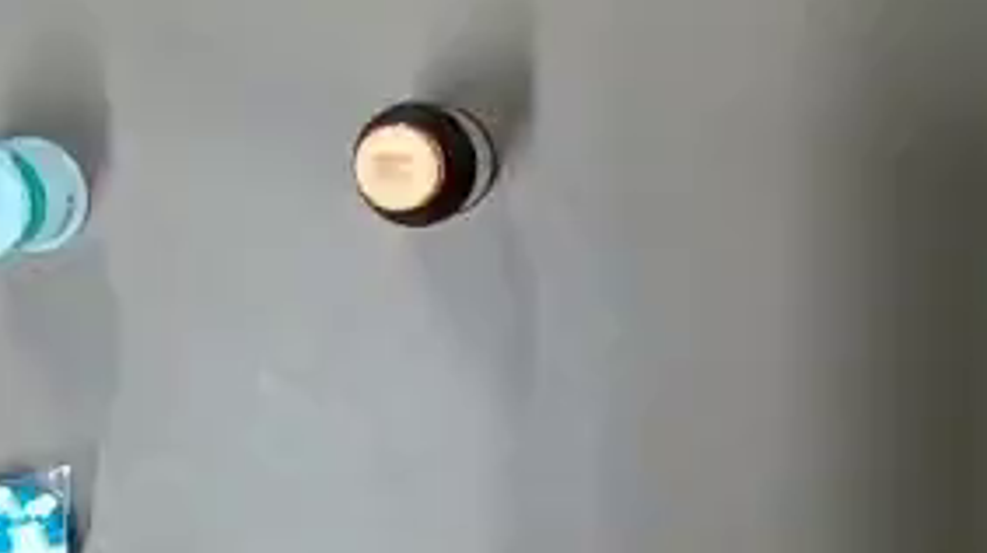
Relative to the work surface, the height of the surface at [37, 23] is 0.0 cm.
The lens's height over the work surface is 56.1 cm.
